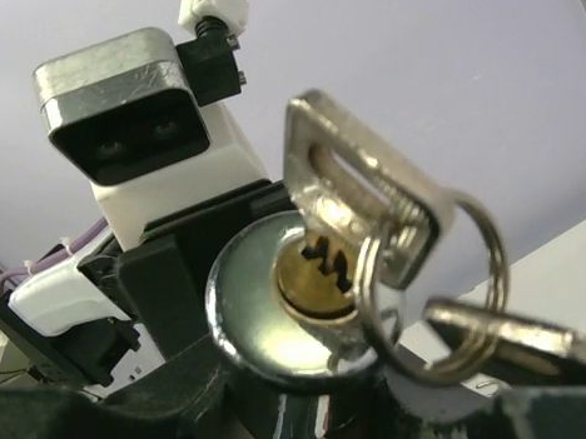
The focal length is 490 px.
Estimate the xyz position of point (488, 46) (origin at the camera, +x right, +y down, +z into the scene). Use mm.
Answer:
(291, -256, 731)

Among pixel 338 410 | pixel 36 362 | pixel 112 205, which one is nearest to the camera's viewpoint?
pixel 338 410

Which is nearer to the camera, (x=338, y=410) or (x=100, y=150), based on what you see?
(x=338, y=410)

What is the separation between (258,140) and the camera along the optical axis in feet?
2.530

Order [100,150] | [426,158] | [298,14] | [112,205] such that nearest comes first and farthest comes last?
1. [100,150]
2. [112,205]
3. [298,14]
4. [426,158]

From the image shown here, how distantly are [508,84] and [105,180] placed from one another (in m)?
0.732

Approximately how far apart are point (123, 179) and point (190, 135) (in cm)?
2.9

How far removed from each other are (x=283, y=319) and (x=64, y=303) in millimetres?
367

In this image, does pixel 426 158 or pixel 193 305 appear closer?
pixel 193 305

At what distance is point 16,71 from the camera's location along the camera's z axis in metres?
0.726

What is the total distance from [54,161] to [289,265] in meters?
0.791

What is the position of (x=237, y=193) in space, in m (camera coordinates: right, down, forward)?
(-0.020, -0.009, 0.178)

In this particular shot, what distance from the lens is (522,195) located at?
0.814m

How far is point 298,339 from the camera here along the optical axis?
0.079 meters

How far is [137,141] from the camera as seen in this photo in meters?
0.152

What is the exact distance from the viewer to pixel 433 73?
2.438 ft

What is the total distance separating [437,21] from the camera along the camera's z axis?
0.718 meters

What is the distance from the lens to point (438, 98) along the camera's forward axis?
0.756 meters

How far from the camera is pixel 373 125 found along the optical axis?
768 millimetres

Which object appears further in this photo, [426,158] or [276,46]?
[426,158]

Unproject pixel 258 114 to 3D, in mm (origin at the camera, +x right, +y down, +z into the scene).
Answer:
(-52, -159, 757)

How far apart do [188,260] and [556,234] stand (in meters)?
0.836

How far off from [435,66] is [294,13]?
0.222 metres
